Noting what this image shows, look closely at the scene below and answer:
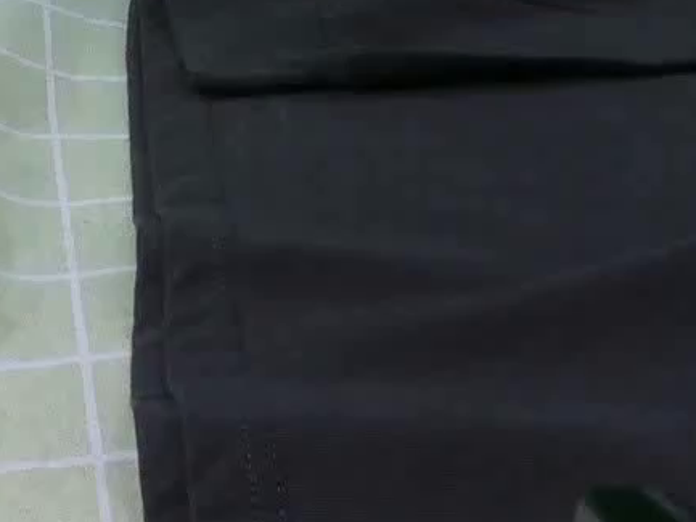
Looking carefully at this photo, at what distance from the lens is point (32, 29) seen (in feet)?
1.794

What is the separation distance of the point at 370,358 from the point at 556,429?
0.177 feet

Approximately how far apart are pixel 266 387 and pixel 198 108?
6.21 inches

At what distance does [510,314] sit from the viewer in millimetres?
396

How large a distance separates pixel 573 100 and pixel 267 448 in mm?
204

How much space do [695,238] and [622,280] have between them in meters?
0.028

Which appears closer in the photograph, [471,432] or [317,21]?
[471,432]

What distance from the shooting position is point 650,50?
0.545 meters

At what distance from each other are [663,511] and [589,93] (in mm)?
413

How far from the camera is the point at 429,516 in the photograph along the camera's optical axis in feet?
1.108

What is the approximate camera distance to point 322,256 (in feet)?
1.378

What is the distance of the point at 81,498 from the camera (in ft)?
1.125

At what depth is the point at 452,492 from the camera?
1.117 feet

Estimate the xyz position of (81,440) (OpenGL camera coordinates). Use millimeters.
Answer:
(-67, -45, -360)

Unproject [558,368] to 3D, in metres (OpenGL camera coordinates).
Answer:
(0.052, -0.027, -0.377)

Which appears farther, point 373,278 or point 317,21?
point 317,21

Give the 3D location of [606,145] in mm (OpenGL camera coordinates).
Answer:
(81, 37, -478)

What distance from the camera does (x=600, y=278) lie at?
1.328 feet

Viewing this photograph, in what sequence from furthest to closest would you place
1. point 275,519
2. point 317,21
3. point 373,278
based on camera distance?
point 317,21, point 373,278, point 275,519

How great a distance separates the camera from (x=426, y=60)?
20.96 inches

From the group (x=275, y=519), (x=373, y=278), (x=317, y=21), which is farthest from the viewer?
(x=317, y=21)

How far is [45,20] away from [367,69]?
0.422 ft
